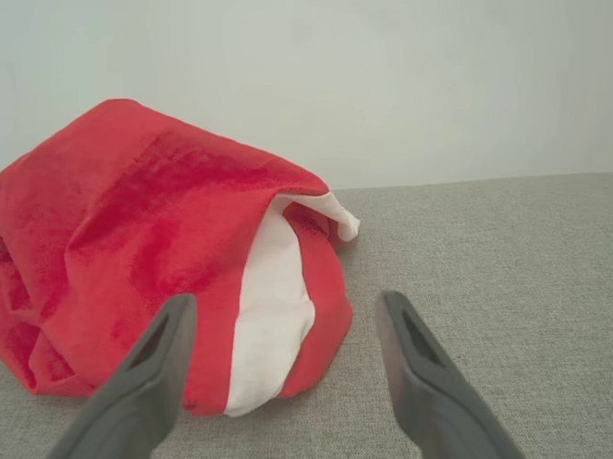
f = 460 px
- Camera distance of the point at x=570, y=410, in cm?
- 19 cm
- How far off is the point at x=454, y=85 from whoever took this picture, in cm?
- 58 cm
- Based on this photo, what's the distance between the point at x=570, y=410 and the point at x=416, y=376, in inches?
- 6 in
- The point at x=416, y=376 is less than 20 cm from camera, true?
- Yes
